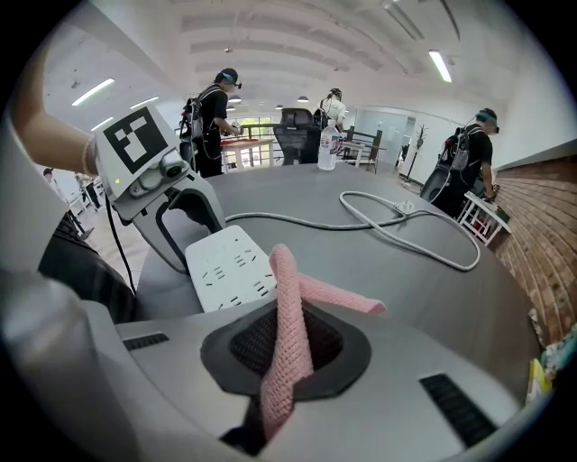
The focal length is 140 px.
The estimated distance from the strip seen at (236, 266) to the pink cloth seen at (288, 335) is 9.5 centimetres.
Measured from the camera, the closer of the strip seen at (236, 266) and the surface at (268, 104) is the strip seen at (236, 266).
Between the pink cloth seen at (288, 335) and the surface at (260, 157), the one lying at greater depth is the surface at (260, 157).
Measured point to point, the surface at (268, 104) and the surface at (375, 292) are 568.5 centimetres apart.
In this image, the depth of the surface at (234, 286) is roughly 12.1 centimetres.
